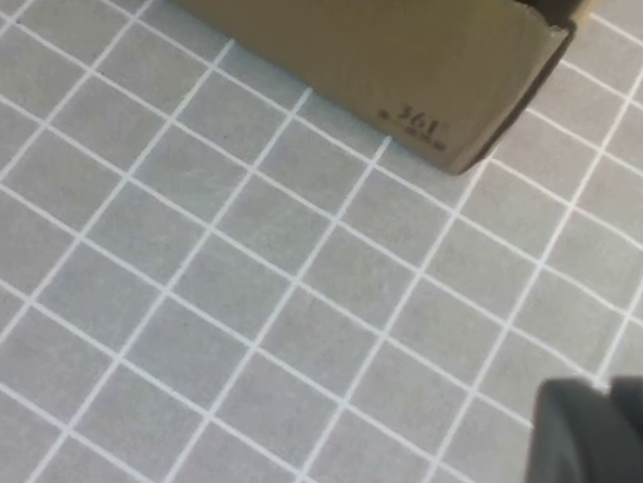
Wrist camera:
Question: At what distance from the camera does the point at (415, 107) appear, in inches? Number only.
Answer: 18.1

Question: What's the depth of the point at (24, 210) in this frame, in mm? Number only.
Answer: 431

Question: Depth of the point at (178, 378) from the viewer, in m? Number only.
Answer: 0.415

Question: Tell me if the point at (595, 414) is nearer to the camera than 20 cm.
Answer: yes

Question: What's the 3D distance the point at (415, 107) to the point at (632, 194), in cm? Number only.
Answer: 12.9

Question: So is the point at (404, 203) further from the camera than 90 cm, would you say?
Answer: no

